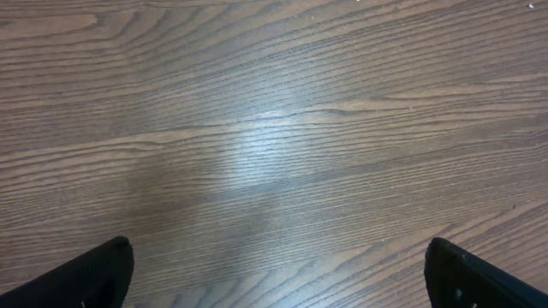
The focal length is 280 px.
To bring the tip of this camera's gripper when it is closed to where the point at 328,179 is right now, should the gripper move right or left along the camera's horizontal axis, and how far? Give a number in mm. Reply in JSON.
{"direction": "right", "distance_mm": 59}

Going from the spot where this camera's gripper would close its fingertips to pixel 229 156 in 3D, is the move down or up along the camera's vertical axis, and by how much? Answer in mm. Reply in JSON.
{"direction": "up", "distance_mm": 32}

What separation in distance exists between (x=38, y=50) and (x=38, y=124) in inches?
2.72

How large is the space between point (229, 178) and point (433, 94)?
0.856ft

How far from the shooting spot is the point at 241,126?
0.950 feet

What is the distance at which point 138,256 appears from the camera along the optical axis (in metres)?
0.268

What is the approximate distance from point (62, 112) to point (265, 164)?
0.199 m

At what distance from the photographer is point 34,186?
254mm

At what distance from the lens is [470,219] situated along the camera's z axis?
33.6cm

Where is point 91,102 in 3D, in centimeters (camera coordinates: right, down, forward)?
(-17.7, -5.1, 26.4)

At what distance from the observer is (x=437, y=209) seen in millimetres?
328

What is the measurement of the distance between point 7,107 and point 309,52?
29.6cm

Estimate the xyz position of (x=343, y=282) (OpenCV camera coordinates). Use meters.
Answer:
(0.075, 0.141, 0.305)

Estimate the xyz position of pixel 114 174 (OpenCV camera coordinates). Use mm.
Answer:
(-155, 18, 266)

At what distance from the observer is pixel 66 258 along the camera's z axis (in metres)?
0.257

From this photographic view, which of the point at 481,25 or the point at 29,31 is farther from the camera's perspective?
the point at 481,25

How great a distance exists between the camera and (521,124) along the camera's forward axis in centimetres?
35.4

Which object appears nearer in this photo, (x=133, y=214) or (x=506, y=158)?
(x=133, y=214)

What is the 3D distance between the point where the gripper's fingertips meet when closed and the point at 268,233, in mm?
202

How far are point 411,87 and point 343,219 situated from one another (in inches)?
6.87

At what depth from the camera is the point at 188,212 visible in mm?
278

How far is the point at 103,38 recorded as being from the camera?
268 mm

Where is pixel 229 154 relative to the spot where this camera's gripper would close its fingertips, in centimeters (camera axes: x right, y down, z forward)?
(-4.6, -3.4, 19.2)

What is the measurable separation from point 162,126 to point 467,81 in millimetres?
361
